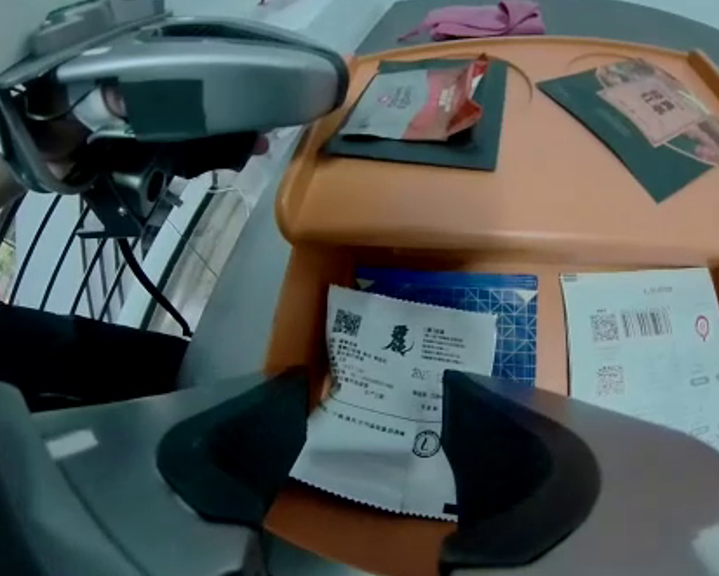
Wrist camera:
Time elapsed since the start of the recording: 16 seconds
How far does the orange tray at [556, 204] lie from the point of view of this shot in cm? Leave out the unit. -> 7.2
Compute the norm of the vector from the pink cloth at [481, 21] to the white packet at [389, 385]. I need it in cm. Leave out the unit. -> 39.5
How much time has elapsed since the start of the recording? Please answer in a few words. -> 16 seconds
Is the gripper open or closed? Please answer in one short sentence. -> The gripper is open.
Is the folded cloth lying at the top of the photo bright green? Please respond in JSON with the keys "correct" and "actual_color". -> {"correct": false, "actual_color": "pink"}
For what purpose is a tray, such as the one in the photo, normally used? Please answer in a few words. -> Holding and organizing items
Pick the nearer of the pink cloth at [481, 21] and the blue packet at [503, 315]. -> blue packet
